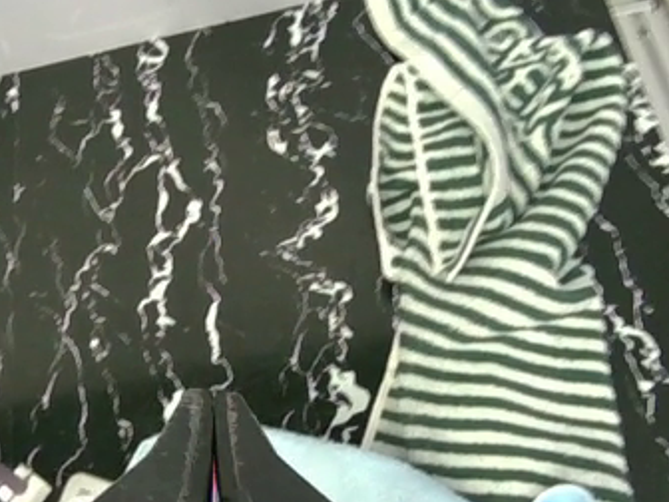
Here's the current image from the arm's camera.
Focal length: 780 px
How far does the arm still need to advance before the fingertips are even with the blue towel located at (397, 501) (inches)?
around 5.1 in
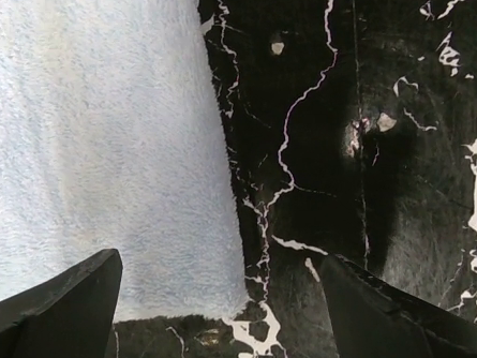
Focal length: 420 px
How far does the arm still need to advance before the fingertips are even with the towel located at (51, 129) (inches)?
around 2.1 in
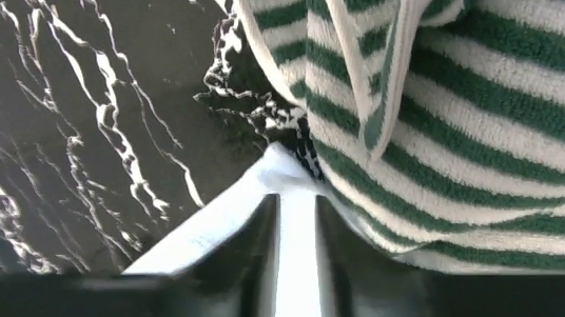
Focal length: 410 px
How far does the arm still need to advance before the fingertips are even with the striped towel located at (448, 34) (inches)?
around 1.2 in
